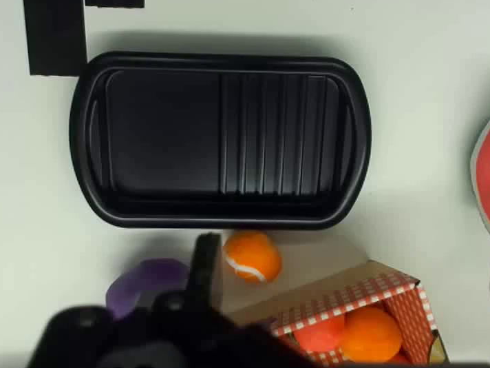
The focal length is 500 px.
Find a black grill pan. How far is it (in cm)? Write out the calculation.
Position in the image: (221, 138)
Edge pixels: (69, 138), (371, 146)
Size in the image = sqrt((371 - 69)^2 + (146 - 138)^2) = 302 px
Actual size: about 25.9 cm
Distance from the camera = focal length * actual size / size in the image = 500 * 25.9 / 302 = 42.9 cm
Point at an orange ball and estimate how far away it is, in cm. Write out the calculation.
Position in the image: (252, 256)
Edge pixels: (252, 231), (252, 282)
Size in the image = 282 - 231 = 51 px
Actual size: about 4.5 cm
Distance from the camera = focal length * actual size / size in the image = 500 * 4.5 / 51 = 44.1 cm
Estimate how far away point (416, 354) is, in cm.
47.1
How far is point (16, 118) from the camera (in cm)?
44.7
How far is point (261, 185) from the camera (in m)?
0.47
